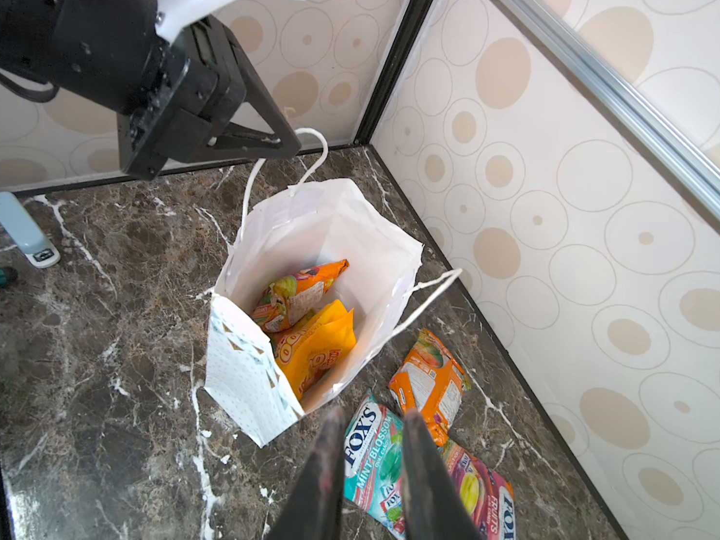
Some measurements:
Could you tell me how far to the left or right the yellow packet @ (317, 341) is from the fingers? Roughly is fine. Reply in plain English.
6 cm left to line up with the yellow packet @ (317, 341).
How far should I advance the hand so its fingertips are level with the green packet @ (375, 427)? Roughly is fine. Reply in plain English.
Something like 25 cm.
Please estimate how far the yellow packet @ (317, 341) lies ahead of the gripper tips along its pointing axis. Roughly is fine. Reply in plain English.
The yellow packet @ (317, 341) is 23 cm ahead.
